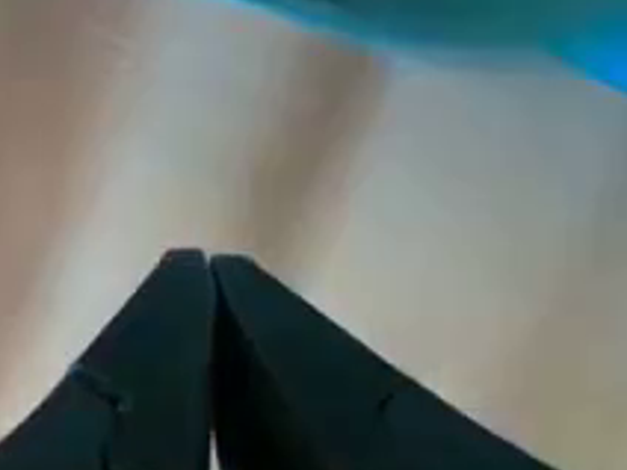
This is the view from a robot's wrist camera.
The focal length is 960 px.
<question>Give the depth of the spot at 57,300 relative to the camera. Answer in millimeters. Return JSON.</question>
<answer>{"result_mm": 186}</answer>
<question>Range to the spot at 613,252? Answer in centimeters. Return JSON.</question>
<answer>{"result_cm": 20.4}</answer>
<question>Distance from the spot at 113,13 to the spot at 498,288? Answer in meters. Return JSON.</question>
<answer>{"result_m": 0.093}</answer>
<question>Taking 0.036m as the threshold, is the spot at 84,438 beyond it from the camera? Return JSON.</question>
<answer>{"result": true}</answer>
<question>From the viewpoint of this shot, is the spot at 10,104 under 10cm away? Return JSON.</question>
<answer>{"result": false}</answer>
